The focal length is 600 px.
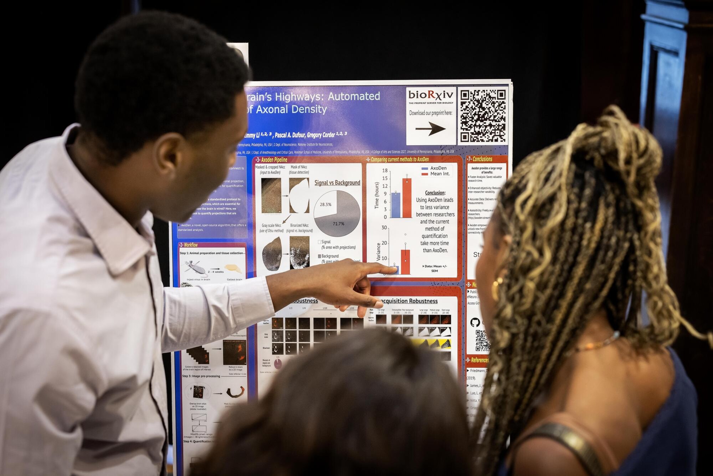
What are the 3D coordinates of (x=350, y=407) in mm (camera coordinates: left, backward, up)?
(6, -646, -183)

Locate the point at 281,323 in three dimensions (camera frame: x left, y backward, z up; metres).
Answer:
(0.25, -1.98, -0.28)

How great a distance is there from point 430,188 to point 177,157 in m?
0.91

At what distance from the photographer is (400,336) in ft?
2.42

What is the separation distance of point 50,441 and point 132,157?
56 cm

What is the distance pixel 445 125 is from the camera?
1.90m

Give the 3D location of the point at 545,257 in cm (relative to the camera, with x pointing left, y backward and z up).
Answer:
(-34, -106, -3)

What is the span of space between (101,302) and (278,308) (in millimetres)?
718

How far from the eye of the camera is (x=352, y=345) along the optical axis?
2.31 feet

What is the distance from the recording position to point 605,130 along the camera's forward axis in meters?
1.14

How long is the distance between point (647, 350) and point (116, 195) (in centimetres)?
112

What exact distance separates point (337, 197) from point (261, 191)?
25 cm

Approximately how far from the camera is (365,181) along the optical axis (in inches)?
75.8

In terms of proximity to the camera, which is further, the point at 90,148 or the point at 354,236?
the point at 354,236

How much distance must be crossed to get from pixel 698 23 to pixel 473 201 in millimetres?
824

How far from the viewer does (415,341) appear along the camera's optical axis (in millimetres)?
1938

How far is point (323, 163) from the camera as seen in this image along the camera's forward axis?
1931 mm

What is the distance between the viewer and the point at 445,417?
26.1 inches

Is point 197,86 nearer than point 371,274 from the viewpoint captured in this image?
Yes

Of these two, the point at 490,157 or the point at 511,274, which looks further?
the point at 490,157

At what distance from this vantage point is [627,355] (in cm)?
111
